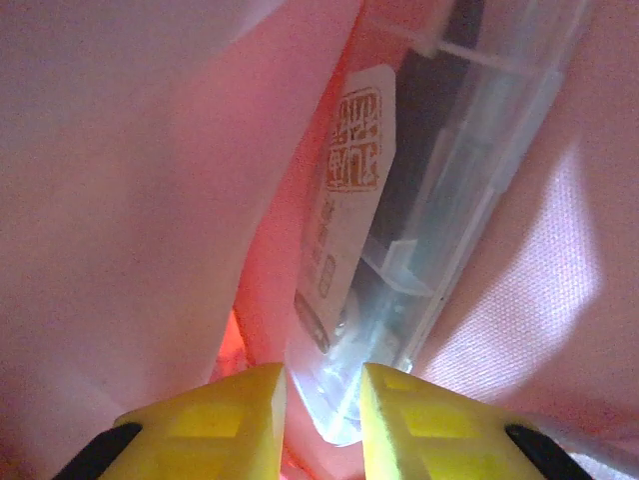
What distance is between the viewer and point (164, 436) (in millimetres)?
60

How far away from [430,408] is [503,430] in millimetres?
13

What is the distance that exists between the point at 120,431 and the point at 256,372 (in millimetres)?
29

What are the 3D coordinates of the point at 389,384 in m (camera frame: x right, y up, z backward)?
(0.015, -0.030, -0.079)

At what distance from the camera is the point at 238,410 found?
7.1 centimetres

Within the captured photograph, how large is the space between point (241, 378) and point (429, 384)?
39mm

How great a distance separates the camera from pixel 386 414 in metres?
0.067

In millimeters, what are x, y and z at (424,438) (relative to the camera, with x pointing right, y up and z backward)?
(17, -31, -60)

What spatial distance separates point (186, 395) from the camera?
0.242 feet

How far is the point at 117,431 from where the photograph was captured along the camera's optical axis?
62mm

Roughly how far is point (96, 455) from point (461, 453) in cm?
5.4

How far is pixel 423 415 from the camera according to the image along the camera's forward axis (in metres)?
0.072

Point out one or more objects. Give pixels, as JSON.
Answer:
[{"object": "clear flat plastic packet", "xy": [399, 270]}]

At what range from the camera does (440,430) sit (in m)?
0.073

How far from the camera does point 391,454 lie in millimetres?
57
